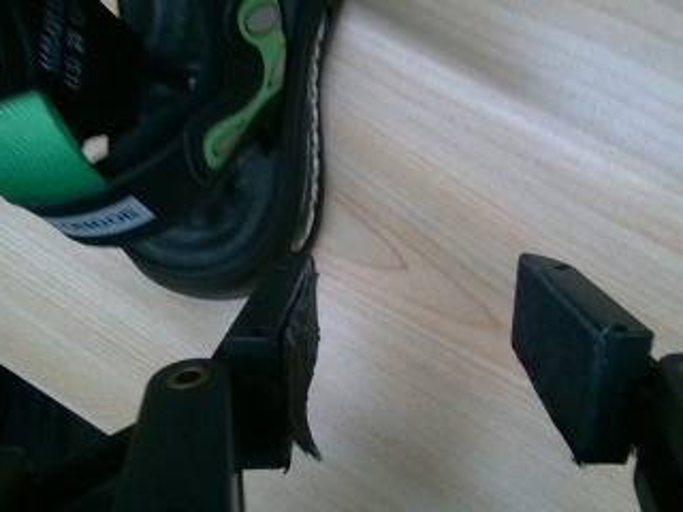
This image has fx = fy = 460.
1. Give me the difference in range between the surface at (x=445, y=355) and the surface at (x=272, y=43), the first being farther.
The surface at (x=445, y=355) is 3.9 centimeters farther back.
2. What is the depth value of the surface at (x=35, y=24)?
About 12.7 centimeters.
3. How far does the surface at (x=479, y=417) lie from the point of view of this shot?
16.8 centimeters.
4. What is the depth value of the surface at (x=423, y=133)?
17.0 centimeters, roughly.
5. Tell me if the surface at (x=504, y=186) is beyond 34 centimeters from the camera.
no
6. If I'm looking through this camera, how far away is the surface at (x=291, y=293)?
8.8 centimeters from the camera.
7. Estimate the distance that separates the surface at (x=479, y=417) and the surface at (x=35, y=24).
approx 18.2 centimeters
